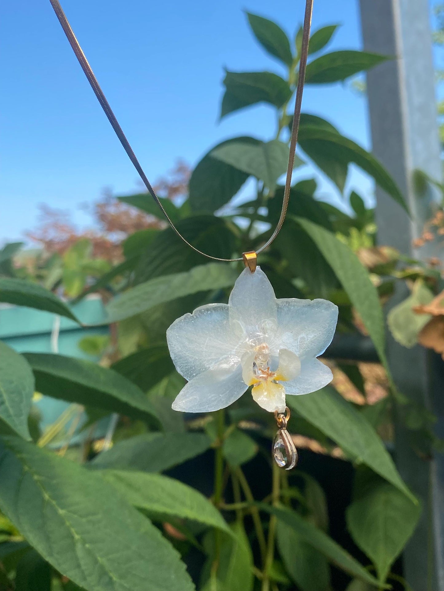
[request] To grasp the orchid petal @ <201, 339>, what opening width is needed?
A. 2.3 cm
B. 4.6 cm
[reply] A
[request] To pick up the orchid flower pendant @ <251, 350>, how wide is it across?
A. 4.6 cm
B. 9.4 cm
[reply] A
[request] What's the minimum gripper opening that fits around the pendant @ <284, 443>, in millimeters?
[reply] 6 mm
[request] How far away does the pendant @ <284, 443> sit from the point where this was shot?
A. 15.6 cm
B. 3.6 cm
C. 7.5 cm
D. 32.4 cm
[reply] A
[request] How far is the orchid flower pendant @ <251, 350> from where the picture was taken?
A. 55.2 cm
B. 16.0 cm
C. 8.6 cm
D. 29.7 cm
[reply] B
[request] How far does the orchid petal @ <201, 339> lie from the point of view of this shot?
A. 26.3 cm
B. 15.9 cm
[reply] B
